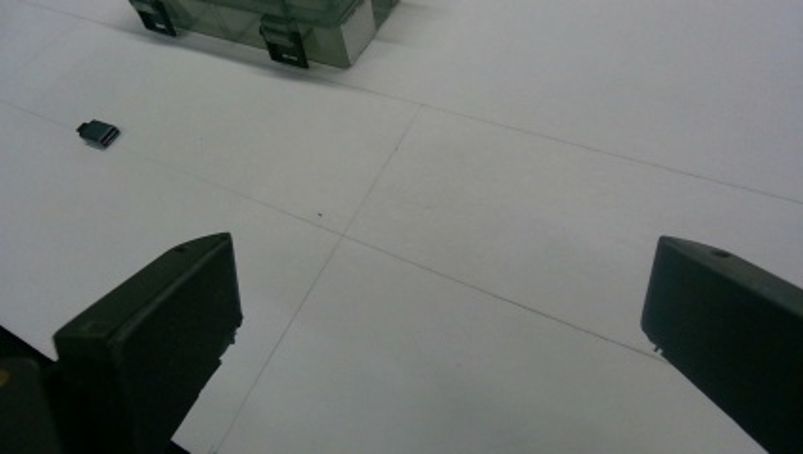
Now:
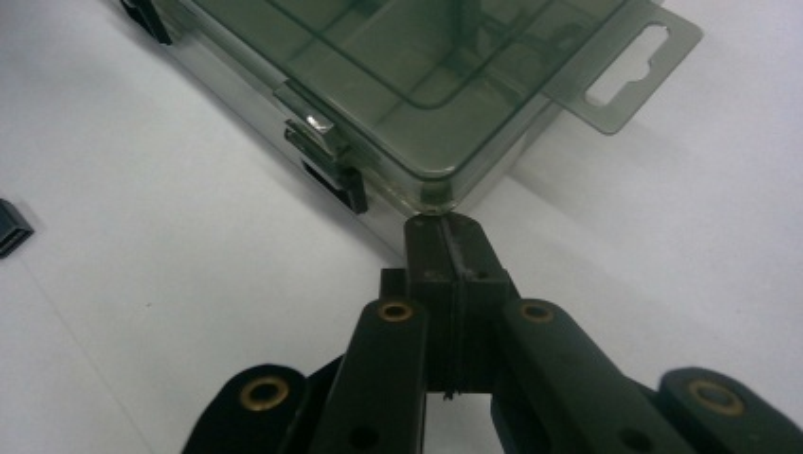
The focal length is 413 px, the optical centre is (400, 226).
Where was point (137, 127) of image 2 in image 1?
[168, 76]
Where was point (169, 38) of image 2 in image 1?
[175, 32]
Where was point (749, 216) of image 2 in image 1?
[485, 24]
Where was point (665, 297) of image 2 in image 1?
[456, 60]
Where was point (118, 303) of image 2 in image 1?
[183, 144]
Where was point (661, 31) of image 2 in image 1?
out of view
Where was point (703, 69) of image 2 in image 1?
out of view
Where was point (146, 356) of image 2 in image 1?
[208, 157]
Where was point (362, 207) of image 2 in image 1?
[305, 62]
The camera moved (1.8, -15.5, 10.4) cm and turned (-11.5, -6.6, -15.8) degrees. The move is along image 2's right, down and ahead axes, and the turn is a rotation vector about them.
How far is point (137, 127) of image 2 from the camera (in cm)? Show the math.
Same point in image 1: (168, 76)
Lens distortion: small
With the camera's turn undone = (168, 76) rotated by (11.5, 6.6, 15.8) degrees = (268, -72)
Disparity in y = -72 − 127 = -199 px
Pixels from centre = -72 − 226 = -298 px
Depth = (focal length × move down − pixels from centre × move ahead) ÷ disparity = (413 × (-15.5) − (-298) × 10.4) ÷ (-199) = (-6401.5 − (-3099.2)) ÷ (-199) = -3302.3 ÷ (-199) = 16.6 cm
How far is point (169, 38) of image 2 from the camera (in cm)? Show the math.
Same point in image 1: (175, 32)
Lens distortion: small
With the camera's turn undone = (175, 32) rotated by (11.5, 6.6, 15.8) degrees = (284, -123)
Disparity in y = -123 − 38 = -161 px
Pixels from centre = -123 − 226 = -349 px
Depth = (focal length × move down − pixels from centre × move ahead) ÷ disparity = (413 × (-15.5) − (-349) × 10.4) ÷ (-161) = (-6401.5 − (-3629.6)) ÷ (-161) = -2771.9 ÷ (-161) = 17.2 cm
